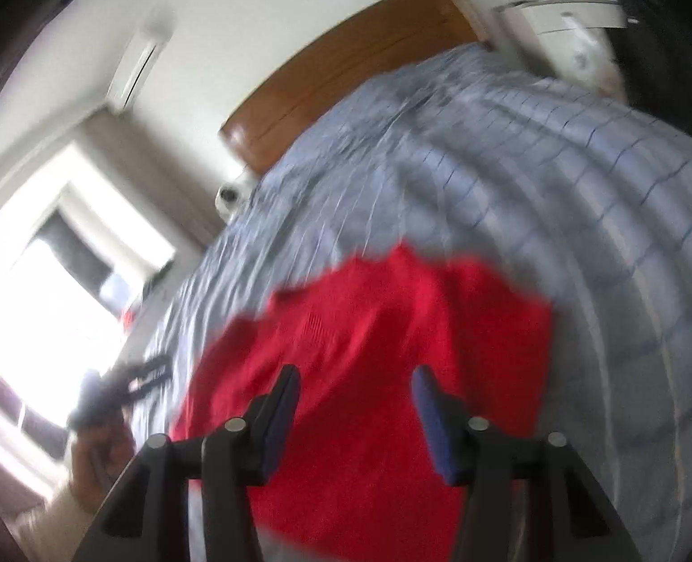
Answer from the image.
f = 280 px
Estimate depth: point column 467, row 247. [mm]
222 millimeters.
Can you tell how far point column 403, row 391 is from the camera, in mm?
163 millimeters.
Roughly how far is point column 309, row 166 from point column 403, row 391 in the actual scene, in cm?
105.6 centimeters.
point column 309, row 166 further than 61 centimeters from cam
Yes.
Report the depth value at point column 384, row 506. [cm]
11.4 centimeters.
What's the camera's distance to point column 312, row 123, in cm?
148.3 centimeters.
